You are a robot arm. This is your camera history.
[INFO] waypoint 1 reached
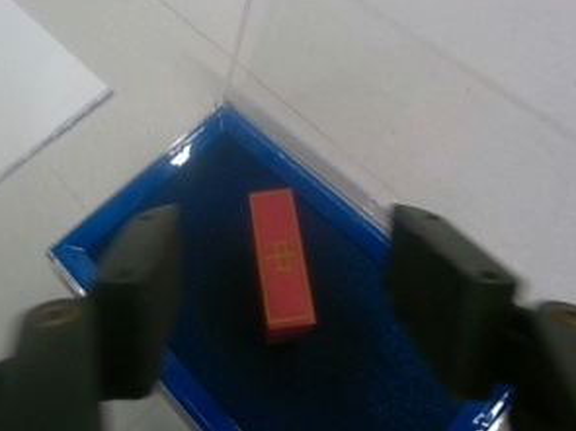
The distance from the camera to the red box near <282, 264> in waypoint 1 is 117 millimeters.
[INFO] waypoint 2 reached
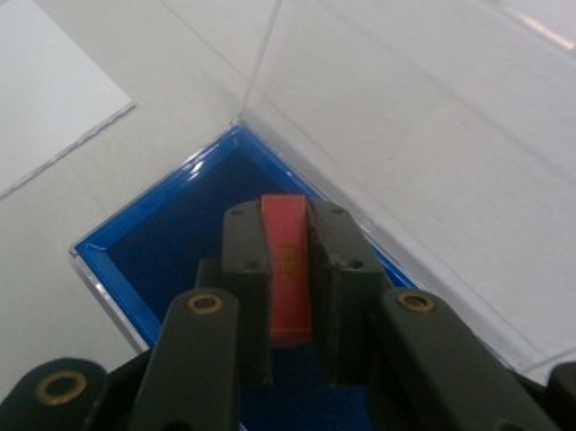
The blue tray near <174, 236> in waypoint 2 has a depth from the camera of 153 millimeters.
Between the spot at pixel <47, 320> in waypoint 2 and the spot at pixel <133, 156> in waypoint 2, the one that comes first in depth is the spot at pixel <47, 320> in waypoint 2.
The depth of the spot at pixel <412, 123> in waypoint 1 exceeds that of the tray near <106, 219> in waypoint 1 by 40 millimeters.
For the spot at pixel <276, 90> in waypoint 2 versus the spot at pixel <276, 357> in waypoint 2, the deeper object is the spot at pixel <276, 90> in waypoint 2.
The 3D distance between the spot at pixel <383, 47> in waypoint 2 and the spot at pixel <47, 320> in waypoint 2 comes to 198 millimeters.
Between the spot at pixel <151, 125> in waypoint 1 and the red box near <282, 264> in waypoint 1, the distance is 94 millimeters.
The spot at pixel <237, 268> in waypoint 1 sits 137 millimeters from the camera.
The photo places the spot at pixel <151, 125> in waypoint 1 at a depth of 173 millimeters.
